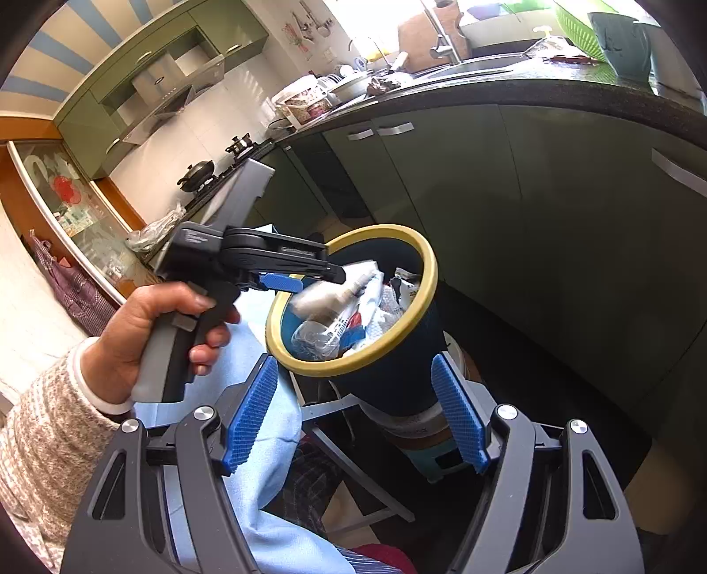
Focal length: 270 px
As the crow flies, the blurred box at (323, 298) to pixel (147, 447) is 10.2in.
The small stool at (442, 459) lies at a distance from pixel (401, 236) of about 19.4in.
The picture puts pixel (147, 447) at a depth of 2.3in.
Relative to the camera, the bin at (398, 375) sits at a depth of 12.0in.
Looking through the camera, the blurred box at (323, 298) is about 12.3in away.
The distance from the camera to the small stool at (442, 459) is 19.6in.
